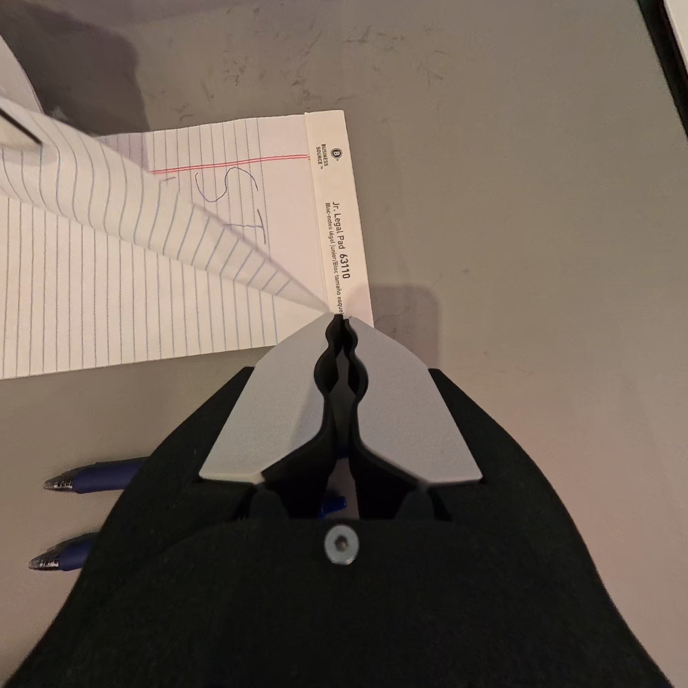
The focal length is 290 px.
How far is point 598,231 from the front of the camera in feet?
0.518

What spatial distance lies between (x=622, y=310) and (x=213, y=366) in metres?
0.216

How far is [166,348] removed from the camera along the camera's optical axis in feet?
0.481

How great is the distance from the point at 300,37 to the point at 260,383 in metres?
0.213

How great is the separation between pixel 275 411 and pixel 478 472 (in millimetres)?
51

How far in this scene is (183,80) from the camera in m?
0.168

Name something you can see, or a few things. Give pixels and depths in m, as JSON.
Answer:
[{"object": "notepad", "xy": [111, 297], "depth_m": 0.150}, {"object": "sheet", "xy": [111, 193], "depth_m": 0.132}]

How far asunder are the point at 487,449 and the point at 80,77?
0.914 ft

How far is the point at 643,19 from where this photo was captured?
0.175 metres

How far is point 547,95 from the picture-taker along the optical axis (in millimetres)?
168

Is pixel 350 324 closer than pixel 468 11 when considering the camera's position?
Yes

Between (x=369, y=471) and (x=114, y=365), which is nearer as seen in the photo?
(x=369, y=471)

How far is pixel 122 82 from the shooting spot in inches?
6.61

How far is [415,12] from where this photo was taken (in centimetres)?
17.5

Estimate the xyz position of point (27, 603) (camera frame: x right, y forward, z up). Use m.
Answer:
(-0.146, 0.133, -0.120)

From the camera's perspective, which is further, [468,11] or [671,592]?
[468,11]

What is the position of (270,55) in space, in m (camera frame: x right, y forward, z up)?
(-0.044, 0.171, 0.170)

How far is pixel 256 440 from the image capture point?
7.0 cm
